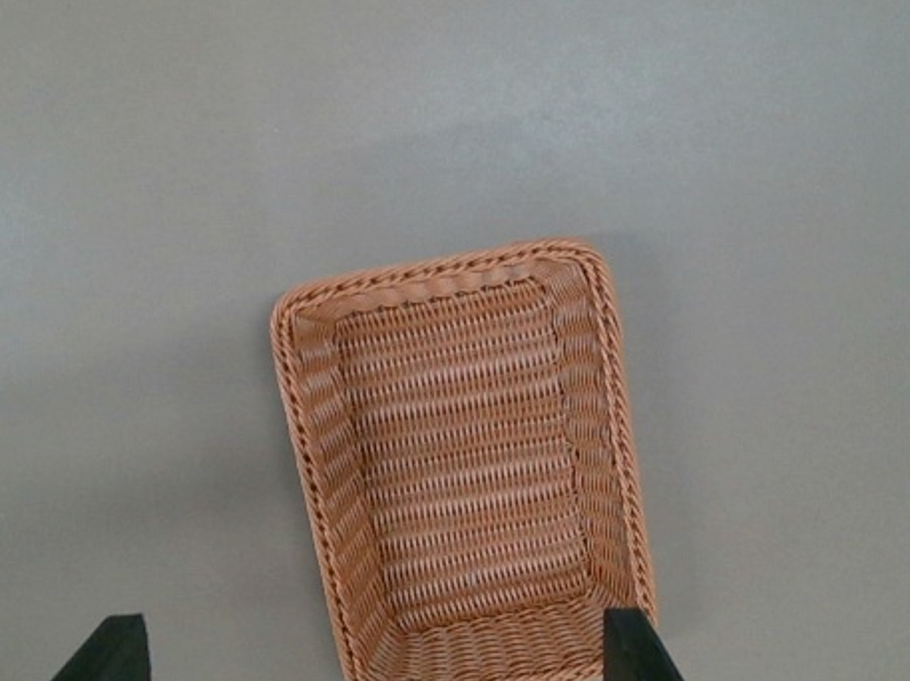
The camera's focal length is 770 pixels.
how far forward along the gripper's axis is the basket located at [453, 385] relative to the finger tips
44.6 centimetres

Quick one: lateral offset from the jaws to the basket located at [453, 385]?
right: 3.4 centimetres

